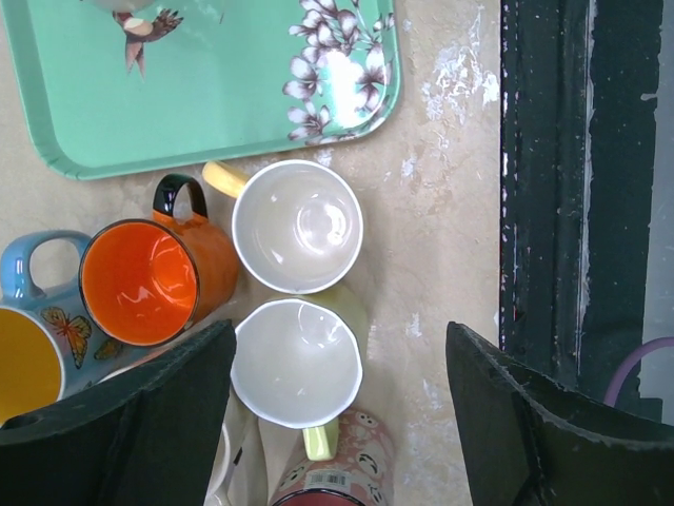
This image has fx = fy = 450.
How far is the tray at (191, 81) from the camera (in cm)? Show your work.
Real size ≈ 31.0 cm
Edges: (19, 89), (398, 89)
Size in the image = 398 − 19 = 379 px
Distance from the camera = focal length × real size / size in the image = 450 × 31.0 / 379 = 36.8 cm
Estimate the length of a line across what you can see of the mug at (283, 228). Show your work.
Real size ≈ 7.9 cm
Edges: (282, 161), (284, 292)
Size in the image = √((284 − 282)² + (292 − 161)²) = 131 px
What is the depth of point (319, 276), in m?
0.300
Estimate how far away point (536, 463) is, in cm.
7.3
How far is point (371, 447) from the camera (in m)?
0.339
